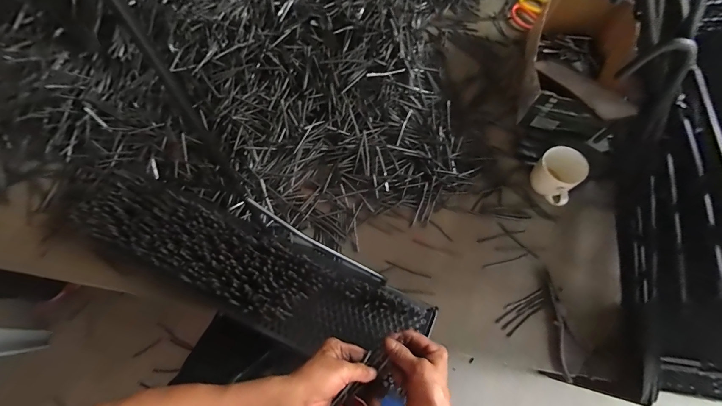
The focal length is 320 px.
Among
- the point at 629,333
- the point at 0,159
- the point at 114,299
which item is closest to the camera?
the point at 629,333

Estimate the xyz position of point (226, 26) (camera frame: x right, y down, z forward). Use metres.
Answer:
(-0.309, -0.404, 0.745)

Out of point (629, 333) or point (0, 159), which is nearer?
point (629, 333)

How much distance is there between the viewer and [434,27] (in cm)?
83.1

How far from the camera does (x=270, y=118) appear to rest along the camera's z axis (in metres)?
0.681

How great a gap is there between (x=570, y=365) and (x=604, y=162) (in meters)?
0.394

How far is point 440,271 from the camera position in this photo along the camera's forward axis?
24.14 inches

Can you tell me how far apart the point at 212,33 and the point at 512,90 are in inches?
27.90

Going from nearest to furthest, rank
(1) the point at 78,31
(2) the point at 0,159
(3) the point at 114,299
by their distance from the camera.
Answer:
(2) the point at 0,159 < (1) the point at 78,31 < (3) the point at 114,299

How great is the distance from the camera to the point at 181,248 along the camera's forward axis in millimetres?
512

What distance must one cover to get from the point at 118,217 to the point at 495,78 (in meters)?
0.836

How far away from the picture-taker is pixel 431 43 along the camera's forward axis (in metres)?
0.810

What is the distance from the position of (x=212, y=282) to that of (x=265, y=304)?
3.49 inches

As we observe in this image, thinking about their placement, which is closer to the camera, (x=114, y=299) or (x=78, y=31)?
(x=78, y=31)

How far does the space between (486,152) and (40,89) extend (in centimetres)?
92.2

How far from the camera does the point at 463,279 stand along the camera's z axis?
23.73 inches

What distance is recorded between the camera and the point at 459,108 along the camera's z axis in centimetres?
75.4

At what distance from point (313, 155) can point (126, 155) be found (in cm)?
39.2

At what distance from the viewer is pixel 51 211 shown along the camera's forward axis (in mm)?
649

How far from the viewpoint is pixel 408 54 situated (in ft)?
2.249

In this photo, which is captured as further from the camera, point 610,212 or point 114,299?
point 114,299

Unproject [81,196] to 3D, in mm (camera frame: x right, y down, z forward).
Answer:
(-555, -13, 643)

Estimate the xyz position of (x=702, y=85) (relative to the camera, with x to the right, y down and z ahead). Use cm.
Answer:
(37.9, -13.0, 36.0)
